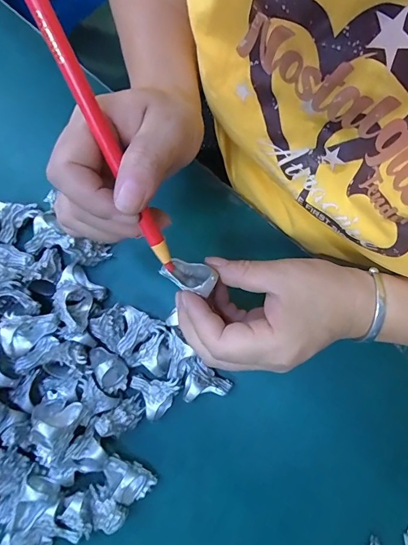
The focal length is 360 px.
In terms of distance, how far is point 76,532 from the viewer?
11.02 inches

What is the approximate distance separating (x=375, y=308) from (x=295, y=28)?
160 mm

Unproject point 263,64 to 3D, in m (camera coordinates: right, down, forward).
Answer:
(0.035, -0.118, 0.199)

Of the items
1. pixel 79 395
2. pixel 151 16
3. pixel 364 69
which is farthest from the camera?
pixel 79 395

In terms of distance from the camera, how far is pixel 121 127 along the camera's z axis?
0.194 m

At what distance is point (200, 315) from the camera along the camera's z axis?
22.0 cm

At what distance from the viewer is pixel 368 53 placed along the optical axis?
15.6 centimetres

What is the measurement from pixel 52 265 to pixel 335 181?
0.233m

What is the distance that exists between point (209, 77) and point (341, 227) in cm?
12.7

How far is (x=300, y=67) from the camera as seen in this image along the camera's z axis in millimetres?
179

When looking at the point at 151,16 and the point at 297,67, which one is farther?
the point at 151,16

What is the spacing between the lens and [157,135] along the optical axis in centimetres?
18.9

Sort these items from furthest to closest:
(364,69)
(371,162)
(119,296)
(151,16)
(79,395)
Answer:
(119,296) > (79,395) > (151,16) > (371,162) > (364,69)

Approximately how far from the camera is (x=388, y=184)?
6.80 inches

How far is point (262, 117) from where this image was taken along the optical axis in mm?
220

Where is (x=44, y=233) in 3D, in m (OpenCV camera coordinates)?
(-0.128, -0.034, 0.319)

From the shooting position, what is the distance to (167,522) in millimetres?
290

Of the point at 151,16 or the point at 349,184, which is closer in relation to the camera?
the point at 349,184

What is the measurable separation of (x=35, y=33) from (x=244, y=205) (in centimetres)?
27.6

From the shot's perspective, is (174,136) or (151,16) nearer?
(174,136)

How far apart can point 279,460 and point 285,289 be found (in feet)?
0.514

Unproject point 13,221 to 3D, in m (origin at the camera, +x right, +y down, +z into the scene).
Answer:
(-0.157, -0.044, 0.329)

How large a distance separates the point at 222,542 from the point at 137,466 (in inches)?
3.51
